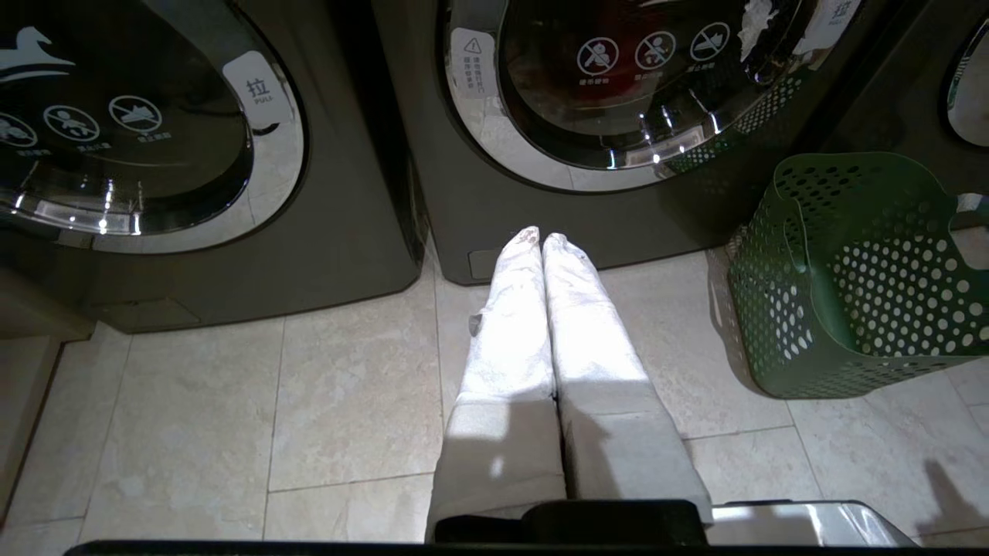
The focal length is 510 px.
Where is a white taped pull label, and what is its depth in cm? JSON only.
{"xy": [472, 43], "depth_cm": 60.6}
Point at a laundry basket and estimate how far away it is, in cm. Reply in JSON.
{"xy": [860, 294], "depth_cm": 97.5}
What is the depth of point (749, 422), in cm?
94.2
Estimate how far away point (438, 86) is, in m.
0.659
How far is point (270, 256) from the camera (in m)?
0.920
